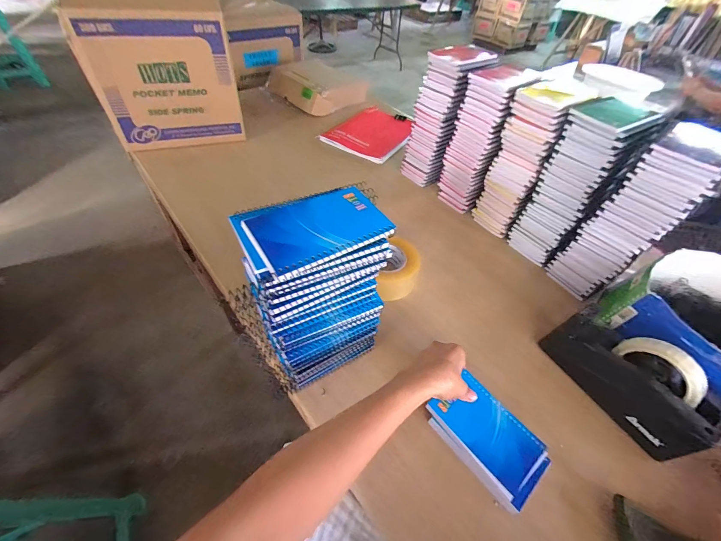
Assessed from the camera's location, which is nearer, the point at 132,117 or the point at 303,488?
the point at 303,488

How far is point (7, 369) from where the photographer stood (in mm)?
1470

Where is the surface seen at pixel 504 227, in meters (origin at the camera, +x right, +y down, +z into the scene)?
(0.326, -0.096, 0.714)

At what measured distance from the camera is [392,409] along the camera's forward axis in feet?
1.08

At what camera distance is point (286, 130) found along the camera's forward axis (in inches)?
40.94

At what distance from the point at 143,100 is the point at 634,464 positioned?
1225mm

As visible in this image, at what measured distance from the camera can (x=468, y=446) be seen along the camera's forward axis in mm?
391

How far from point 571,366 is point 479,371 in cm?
14.3

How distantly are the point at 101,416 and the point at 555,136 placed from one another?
1.91m

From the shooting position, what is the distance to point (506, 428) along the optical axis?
0.41 m

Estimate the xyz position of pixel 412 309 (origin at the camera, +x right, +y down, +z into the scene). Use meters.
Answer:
(0.096, 0.071, 0.580)

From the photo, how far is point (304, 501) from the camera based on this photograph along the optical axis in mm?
265

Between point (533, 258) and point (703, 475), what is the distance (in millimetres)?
406

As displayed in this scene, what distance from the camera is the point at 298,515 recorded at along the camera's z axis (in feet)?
0.85

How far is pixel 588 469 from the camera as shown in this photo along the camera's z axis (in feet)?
1.36

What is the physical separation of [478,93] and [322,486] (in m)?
0.69

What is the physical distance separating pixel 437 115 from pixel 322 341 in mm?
605

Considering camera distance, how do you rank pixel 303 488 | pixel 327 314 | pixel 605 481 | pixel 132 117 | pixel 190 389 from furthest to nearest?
1. pixel 190 389
2. pixel 132 117
3. pixel 605 481
4. pixel 327 314
5. pixel 303 488

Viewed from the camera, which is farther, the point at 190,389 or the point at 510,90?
the point at 190,389

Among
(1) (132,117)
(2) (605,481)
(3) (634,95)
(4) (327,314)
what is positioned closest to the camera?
(4) (327,314)

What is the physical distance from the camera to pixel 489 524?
37.3 centimetres

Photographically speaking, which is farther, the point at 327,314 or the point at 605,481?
the point at 605,481

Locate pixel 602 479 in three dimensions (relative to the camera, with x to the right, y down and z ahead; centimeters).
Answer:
(31.4, 27.0, 40.9)
